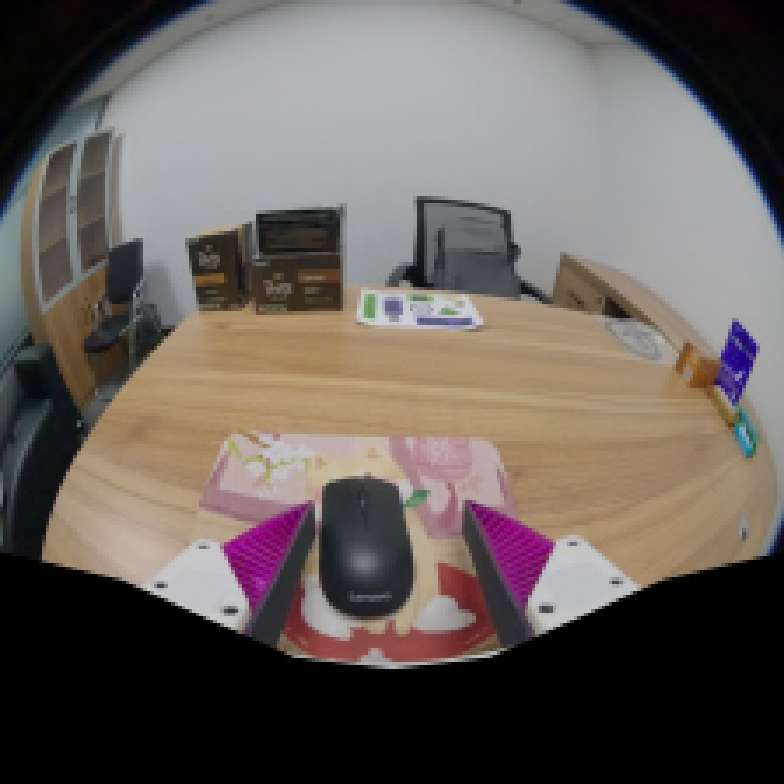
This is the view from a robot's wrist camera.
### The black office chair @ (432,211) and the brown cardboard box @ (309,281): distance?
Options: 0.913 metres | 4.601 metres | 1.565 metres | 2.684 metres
0.913 metres

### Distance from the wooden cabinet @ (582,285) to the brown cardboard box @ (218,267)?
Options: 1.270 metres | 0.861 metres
1.270 metres

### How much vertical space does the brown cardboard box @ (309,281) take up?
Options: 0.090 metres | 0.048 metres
0.090 metres

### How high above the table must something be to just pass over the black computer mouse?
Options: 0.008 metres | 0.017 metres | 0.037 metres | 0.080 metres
0.037 metres

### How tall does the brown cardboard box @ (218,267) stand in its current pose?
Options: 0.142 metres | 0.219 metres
0.142 metres

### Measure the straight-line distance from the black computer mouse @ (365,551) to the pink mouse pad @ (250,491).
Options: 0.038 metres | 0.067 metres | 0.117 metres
0.117 metres

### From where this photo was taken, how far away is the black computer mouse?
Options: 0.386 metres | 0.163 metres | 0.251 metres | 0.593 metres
0.163 metres

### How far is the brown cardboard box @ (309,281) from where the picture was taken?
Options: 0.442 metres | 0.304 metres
0.442 metres

